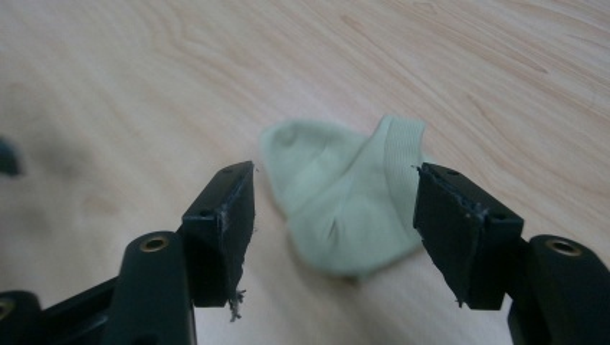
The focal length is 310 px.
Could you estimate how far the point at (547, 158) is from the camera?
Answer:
18.6 centimetres
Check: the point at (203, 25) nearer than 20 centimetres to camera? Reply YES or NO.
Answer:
NO
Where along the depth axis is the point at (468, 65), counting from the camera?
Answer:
22.3 centimetres
